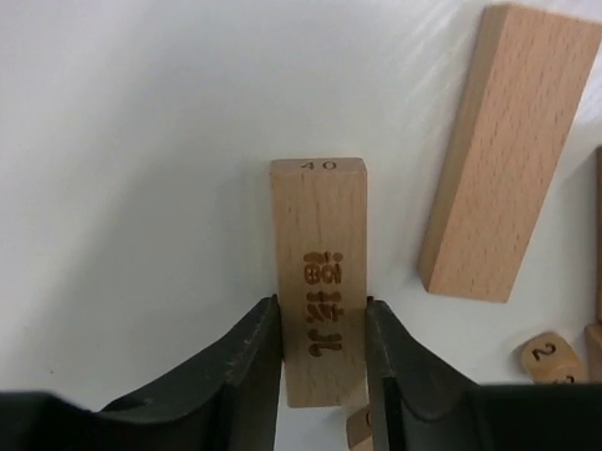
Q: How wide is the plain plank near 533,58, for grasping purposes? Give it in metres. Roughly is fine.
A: 0.03 metres.
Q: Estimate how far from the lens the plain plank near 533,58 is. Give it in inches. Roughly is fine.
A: 5 inches.
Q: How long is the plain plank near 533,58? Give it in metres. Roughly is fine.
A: 0.07 metres.
